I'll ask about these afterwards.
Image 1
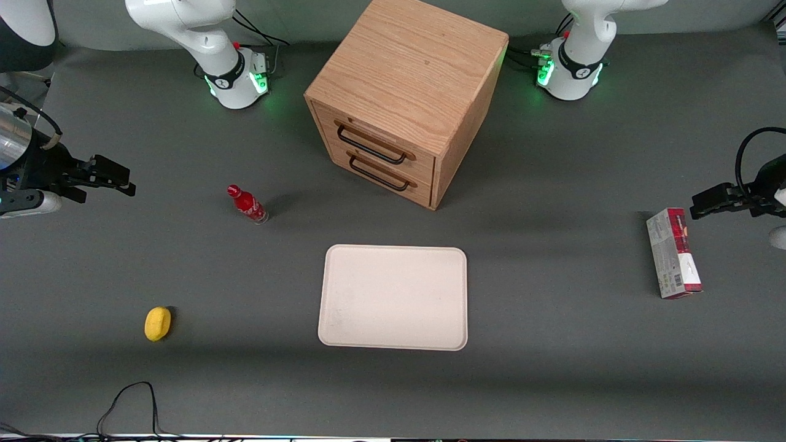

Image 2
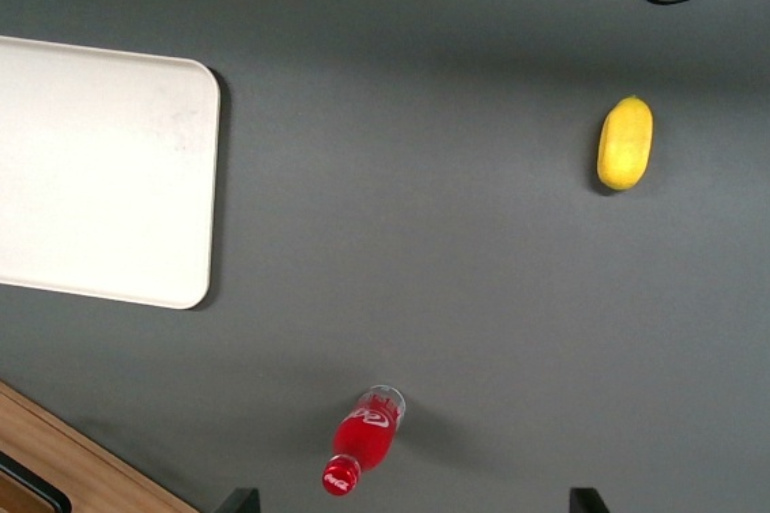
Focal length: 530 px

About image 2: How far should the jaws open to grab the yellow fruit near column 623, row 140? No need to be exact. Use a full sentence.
The width of the yellow fruit near column 623, row 140 is 5 centimeters.
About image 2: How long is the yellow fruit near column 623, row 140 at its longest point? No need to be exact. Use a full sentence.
The longest measurement of the yellow fruit near column 623, row 140 is around 9 centimeters.
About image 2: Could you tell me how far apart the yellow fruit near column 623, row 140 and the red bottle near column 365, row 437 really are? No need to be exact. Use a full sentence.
The straight-line distance between the yellow fruit near column 623, row 140 and the red bottle near column 365, row 437 is 37 centimeters.
